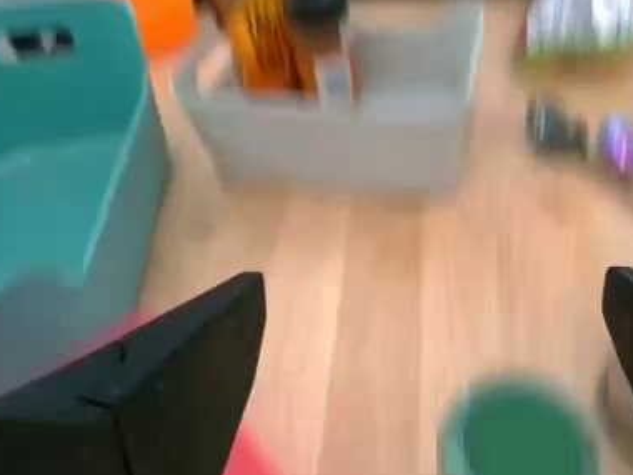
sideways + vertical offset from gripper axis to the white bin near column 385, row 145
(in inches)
0.3 in left, 1.2 in down.
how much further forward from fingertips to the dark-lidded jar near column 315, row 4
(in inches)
10.9 in.
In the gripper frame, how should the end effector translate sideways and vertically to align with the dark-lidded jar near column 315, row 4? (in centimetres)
5.4 cm left, 5.1 cm up.
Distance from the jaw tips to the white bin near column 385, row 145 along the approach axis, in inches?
8.9 in.
